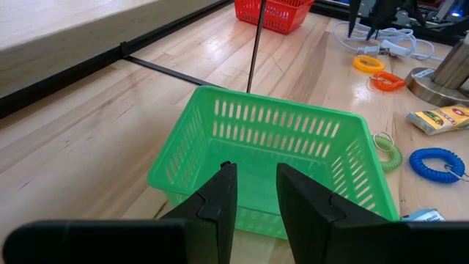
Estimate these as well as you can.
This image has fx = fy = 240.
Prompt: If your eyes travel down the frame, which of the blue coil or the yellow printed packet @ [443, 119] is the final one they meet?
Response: the blue coil

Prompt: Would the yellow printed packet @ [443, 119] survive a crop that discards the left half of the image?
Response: yes

